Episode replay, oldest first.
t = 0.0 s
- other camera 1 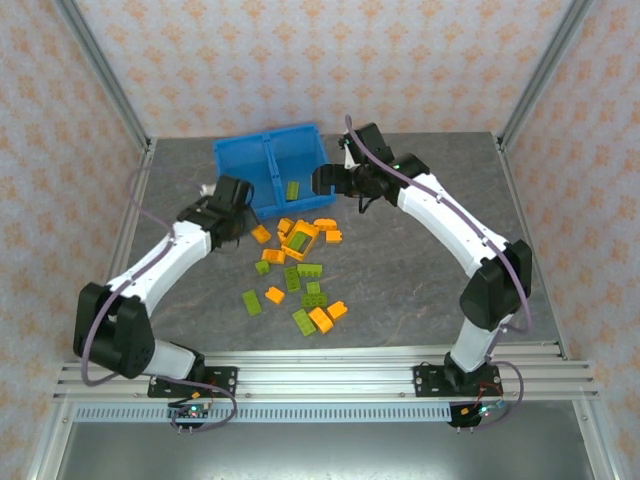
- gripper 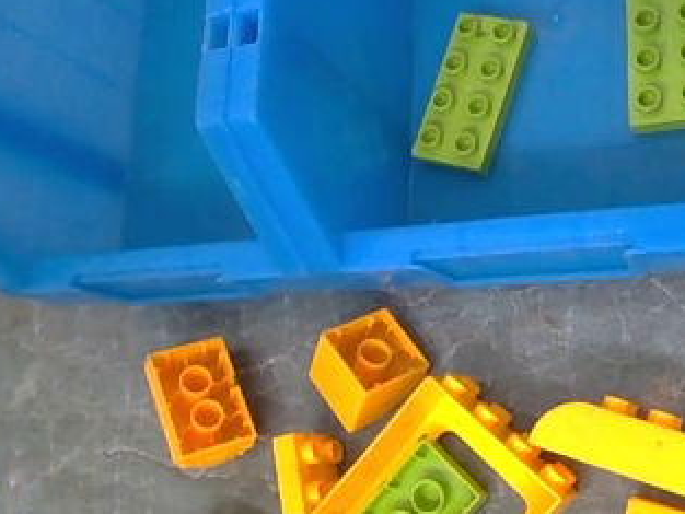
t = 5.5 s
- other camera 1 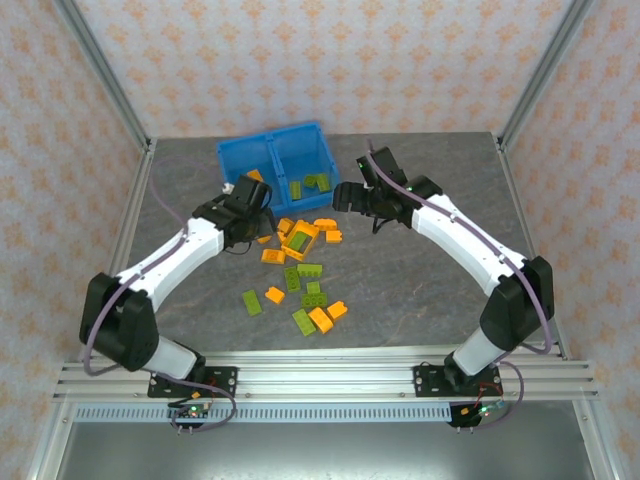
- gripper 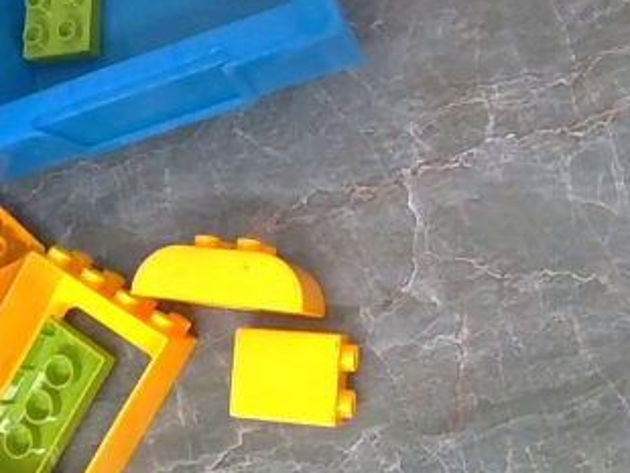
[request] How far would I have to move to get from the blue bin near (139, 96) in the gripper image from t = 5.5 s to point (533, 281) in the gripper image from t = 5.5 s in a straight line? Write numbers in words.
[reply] One hundred forty-eight millimetres
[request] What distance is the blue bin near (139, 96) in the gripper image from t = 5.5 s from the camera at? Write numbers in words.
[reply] Two hundred sixty-five millimetres
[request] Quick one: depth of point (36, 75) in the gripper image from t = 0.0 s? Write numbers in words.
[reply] Three hundred ninety-one millimetres
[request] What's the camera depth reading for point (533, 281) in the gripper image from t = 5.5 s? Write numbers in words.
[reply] Two hundred seventy-six millimetres
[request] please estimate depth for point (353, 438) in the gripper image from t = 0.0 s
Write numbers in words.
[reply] Three hundred forty-eight millimetres
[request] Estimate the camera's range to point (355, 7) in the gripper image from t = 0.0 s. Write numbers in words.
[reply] Three hundred thirty millimetres
